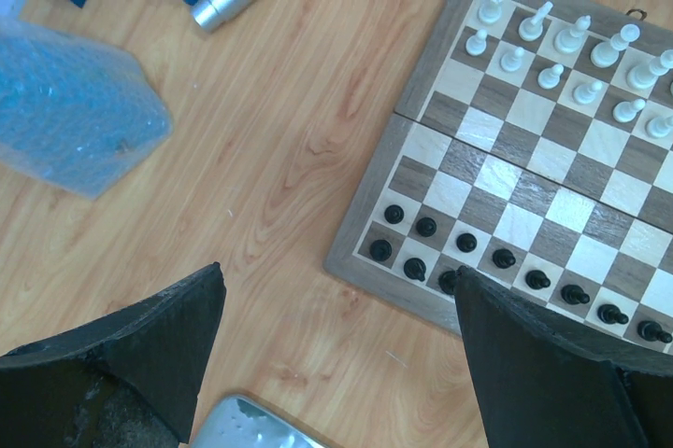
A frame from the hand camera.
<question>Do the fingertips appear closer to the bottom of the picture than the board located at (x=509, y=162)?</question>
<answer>Yes.</answer>
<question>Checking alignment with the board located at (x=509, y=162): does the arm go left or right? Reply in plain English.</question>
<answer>For alignment with the board, the direction of travel is right.</answer>
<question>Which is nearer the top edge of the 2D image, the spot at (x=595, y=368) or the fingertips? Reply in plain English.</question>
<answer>The fingertips are nearer the top of the 2D image than the spot at (x=595, y=368).</answer>
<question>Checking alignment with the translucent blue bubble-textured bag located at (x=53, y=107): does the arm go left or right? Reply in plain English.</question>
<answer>For alignment with the translucent blue bubble-textured bag, the direction of travel is left.</answer>
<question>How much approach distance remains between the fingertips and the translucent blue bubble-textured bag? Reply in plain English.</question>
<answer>The gripper's remaining advance to be level with the translucent blue bubble-textured bag is 15.3 cm.</answer>
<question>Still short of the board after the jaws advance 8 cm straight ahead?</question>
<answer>yes</answer>
